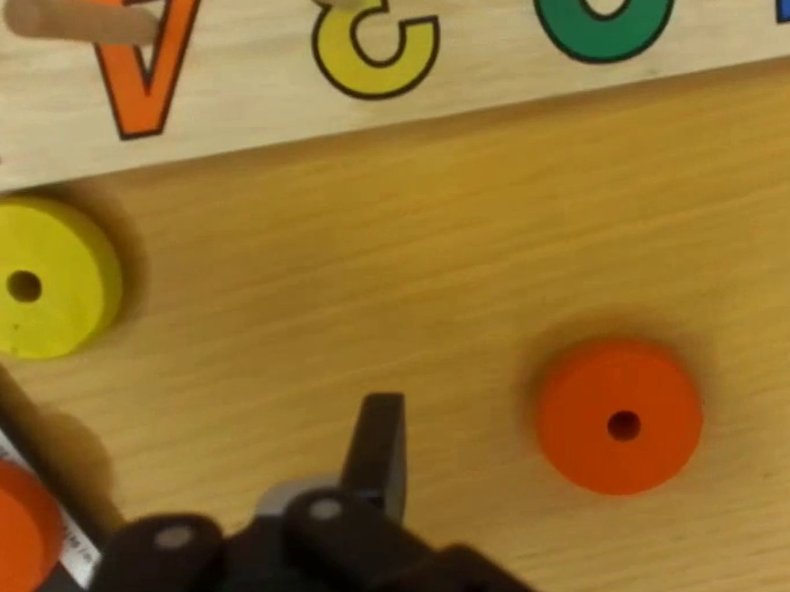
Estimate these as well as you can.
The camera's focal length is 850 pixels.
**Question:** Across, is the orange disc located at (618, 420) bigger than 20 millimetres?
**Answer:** Yes

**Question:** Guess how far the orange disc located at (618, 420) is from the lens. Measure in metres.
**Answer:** ~0.19 metres

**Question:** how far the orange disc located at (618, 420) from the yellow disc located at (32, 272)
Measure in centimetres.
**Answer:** ~13 centimetres

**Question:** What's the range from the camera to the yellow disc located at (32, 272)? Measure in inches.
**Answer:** ~7 inches

